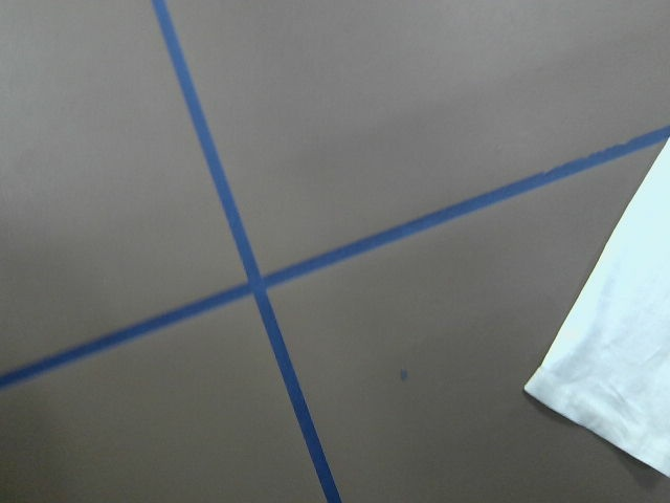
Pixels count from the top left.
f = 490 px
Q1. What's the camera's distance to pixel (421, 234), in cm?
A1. 37 centimeters

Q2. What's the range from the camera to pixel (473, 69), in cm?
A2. 37 centimeters

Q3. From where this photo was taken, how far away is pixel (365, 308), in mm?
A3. 364 millimeters

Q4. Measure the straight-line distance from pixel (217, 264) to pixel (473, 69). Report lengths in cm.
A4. 25 centimeters

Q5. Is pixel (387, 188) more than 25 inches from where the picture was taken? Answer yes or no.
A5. no

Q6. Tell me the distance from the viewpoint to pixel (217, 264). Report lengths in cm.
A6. 37 centimeters

